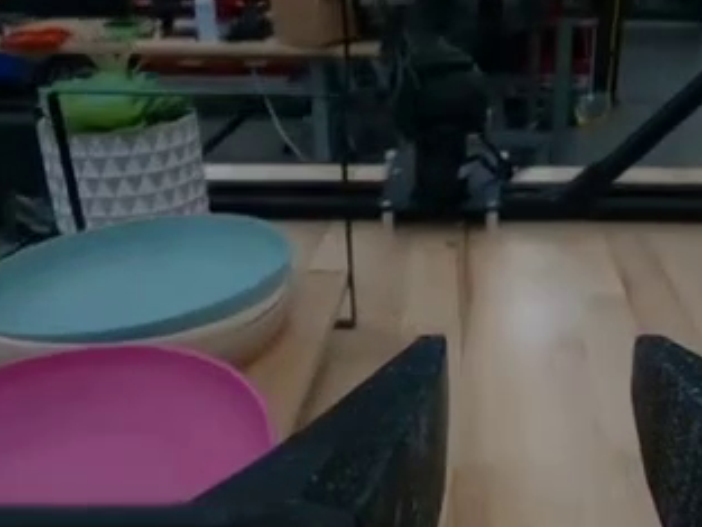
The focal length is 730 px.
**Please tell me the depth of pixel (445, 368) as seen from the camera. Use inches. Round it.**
4 in or so.

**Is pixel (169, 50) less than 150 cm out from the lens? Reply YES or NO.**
NO.

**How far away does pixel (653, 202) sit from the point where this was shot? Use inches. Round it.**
Roughly 29 in from the viewpoint.

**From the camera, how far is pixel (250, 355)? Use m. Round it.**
0.45 m.

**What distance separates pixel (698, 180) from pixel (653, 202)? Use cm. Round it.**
Just about 15 cm.

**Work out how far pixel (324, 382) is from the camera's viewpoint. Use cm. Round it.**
Somewhere near 51 cm.

